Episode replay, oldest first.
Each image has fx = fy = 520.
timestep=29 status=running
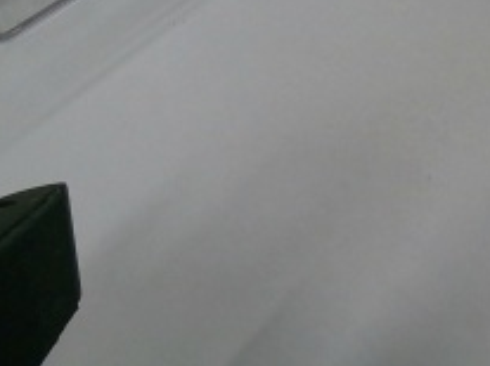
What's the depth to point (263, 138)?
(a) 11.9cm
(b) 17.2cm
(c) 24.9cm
b
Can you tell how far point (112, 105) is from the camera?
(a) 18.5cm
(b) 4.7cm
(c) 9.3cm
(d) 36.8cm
a
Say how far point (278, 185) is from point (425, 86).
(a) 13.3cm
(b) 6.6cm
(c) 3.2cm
b
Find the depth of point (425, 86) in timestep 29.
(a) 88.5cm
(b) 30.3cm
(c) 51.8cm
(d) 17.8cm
d
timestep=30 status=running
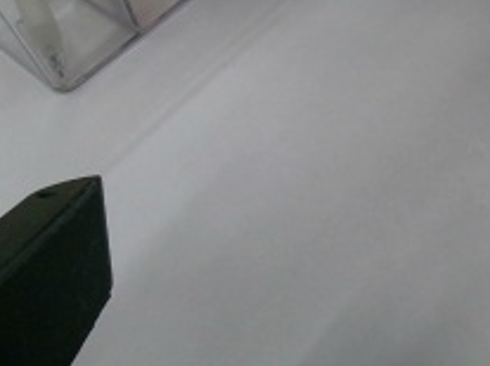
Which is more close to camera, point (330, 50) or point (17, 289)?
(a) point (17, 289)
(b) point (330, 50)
a
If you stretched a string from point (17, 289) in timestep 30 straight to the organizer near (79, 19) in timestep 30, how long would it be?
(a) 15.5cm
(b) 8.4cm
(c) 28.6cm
a
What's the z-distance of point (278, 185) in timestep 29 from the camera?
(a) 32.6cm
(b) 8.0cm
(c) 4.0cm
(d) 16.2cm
d
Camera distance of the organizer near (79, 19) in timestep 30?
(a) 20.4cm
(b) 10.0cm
a
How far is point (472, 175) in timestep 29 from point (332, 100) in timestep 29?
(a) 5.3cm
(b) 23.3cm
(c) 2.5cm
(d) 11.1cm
a
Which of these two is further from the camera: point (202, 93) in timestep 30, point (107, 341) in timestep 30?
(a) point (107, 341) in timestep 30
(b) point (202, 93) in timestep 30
b
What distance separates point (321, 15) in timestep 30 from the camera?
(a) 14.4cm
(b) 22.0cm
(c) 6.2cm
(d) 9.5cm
b
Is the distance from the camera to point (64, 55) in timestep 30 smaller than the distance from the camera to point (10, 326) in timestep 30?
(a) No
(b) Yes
a
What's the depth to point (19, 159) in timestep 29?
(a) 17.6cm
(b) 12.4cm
a
